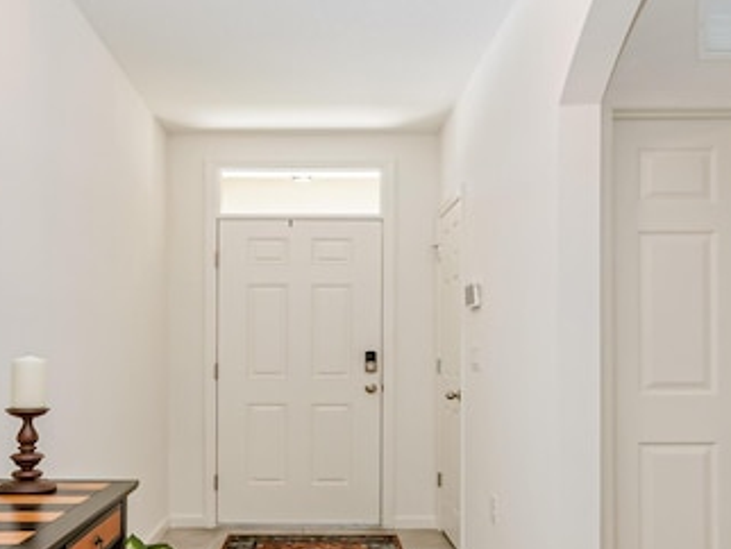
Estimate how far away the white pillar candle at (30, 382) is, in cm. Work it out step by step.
Edges: (28, 355), (29, 410)
True size ~ 14.1 cm
Size in the image = sqrt((29 - 28)**2 + (410 - 355)**2) = 55 px
Focal length ~ 760 px
Distance = focal length * true size / size in the image = 760 * 14.1 / 55 = 194.8 cm
